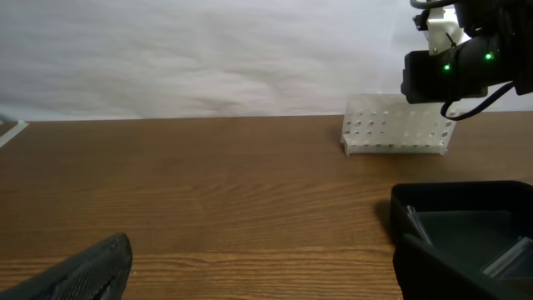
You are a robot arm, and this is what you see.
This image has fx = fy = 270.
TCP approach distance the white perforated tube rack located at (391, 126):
14.5 inches
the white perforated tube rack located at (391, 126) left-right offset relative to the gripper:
right by 8.4 inches
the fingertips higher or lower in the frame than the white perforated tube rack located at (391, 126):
lower
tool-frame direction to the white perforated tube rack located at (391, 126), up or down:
down
